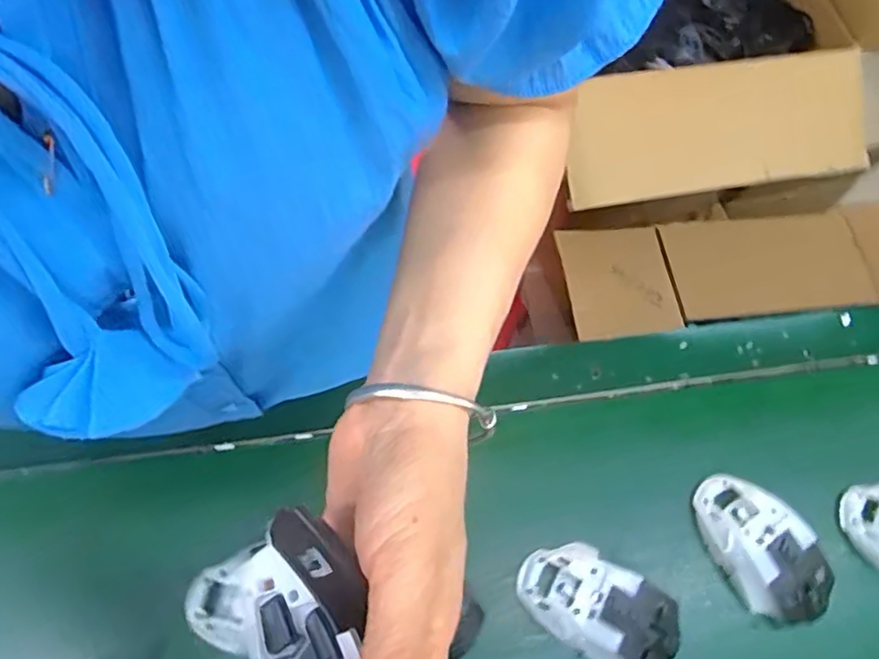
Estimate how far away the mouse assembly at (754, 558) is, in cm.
45.5
